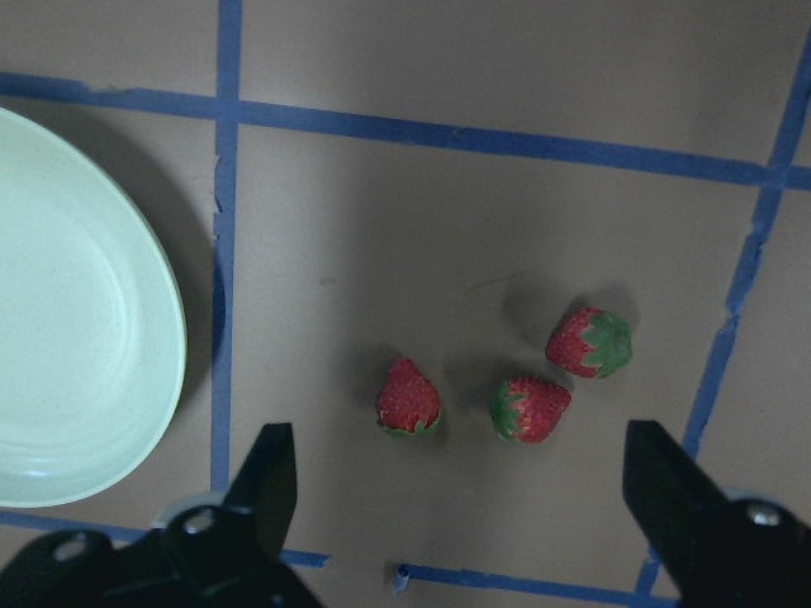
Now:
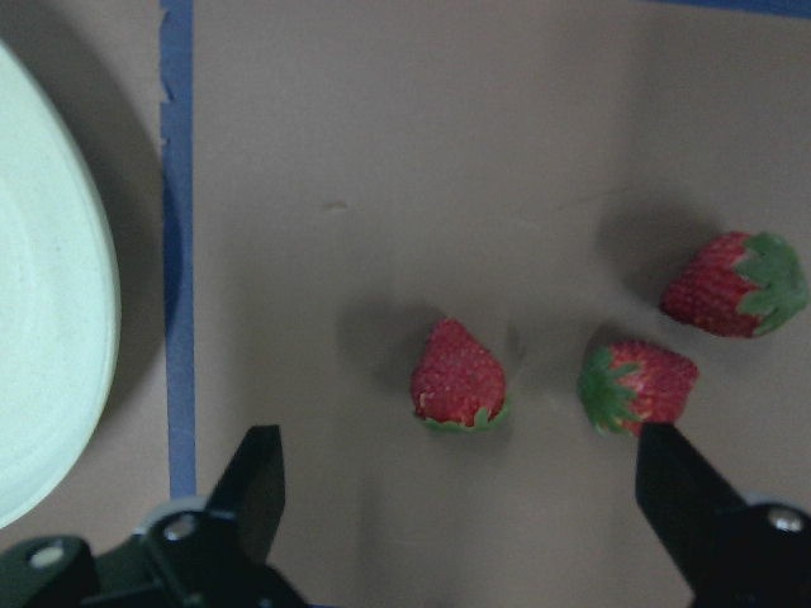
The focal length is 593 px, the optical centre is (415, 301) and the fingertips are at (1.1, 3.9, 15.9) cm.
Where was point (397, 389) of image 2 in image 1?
[368, 405]
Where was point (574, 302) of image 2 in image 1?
[488, 349]
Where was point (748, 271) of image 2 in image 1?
[588, 339]
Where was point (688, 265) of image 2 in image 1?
[557, 329]
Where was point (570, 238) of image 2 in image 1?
[485, 307]
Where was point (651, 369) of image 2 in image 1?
[531, 398]
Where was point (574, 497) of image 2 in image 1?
[489, 479]
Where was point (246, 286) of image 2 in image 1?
[268, 332]
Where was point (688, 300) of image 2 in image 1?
[557, 352]
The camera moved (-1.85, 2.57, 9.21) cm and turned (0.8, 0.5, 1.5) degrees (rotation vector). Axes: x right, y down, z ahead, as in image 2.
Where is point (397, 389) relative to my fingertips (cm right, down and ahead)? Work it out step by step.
In image 1: (368, 405)
Lens distortion: small
Corrected for the turn = (368, 405) rotated by (-0.8, -0.5, -1.5) degrees = (366, 415)
Shift in x = 366 - 397 = -31 px
Pixels from centre = 366 - 415 = -49 px
Depth = (focal length × move right - pixels from centre × move ahead) / shift = (593 × (-1.85) - (-49) × 9.21) / (-31) = (-1097.05 - (-451.29)) / (-31) = -645.76 / (-31) = 20.8 cm
Right of the camera = (x - centre x) × depth / focal length = (397 - 415) × 20.8 / 593 = -0.6 cm
Down from the camera = (y - centre y) × depth / focal length = (389 - 301) × 20.8 / 593 = 3.1 cm
From the fingertips = (right, down, depth) - fingertips = (-0.6, 3.1, 20.8) - (1.1, 3.9, 15.9) = (-1.7, -0.8, 4.9) cm
Between the fingers? no
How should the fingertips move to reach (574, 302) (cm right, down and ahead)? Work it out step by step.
In image 1: (488, 349)
Lens distortion: small
Corrected for the turn = (488, 349) rotated by (-0.8, -0.5, -1.5) degrees = (484, 355)
Shift in x = 484 - 574 = -90 px
Pixels from centre = 484 - 415 = 69 px
Depth = (focal length × move right - pixels from centre × move ahead) / shift = (593 × (-1.85) - 69 × 9.21) / (-90) = (-1097.05 - 635.49) / (-90) = -1732.54 / (-90) = 19.3 cm
Right of the camera = (x - centre x) × depth / focal length = (574 - 415) × 19.3 / 593 = 5.2 cm
Down from the camera = (y - centre y) × depth / focal length = (302 - 301) × 19.3 / 593 = 0.0 cm
From the fingertips = (right, down, depth) - fingertips = (5.2, 0.0, 19.3) - (1.1, 3.9, 15.9) = (4.1, -3.9, 3.4) cm
Between the fingers? no
